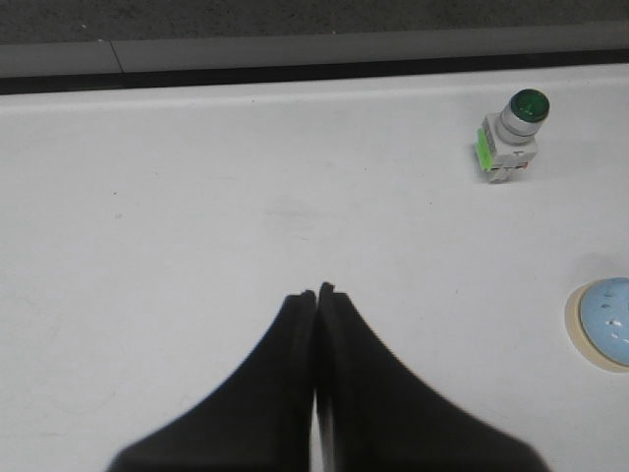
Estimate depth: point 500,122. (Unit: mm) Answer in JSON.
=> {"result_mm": 338}
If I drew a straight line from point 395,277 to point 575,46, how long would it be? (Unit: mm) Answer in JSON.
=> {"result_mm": 278}
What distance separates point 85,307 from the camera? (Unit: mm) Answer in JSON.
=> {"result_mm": 322}
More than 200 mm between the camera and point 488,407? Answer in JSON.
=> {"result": true}
